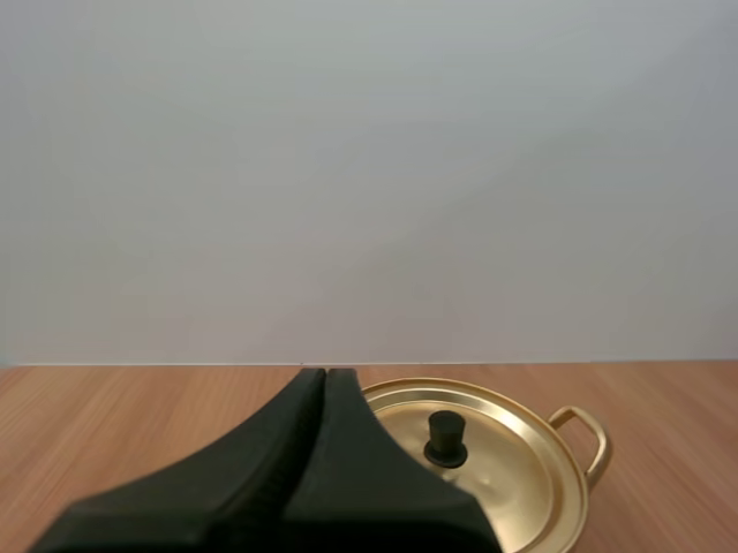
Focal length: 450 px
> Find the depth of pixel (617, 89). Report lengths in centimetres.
Maybe 43.5cm.
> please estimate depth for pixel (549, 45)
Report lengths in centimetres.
The camera is 41.2cm from pixel (549, 45).
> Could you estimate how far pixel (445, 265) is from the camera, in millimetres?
484mm, roughly.
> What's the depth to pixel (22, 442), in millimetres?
Pixel (22, 442) sits about 371mm away.
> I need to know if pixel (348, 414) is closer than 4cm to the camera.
Nope
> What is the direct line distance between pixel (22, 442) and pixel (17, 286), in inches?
Somewhere around 6.2in.
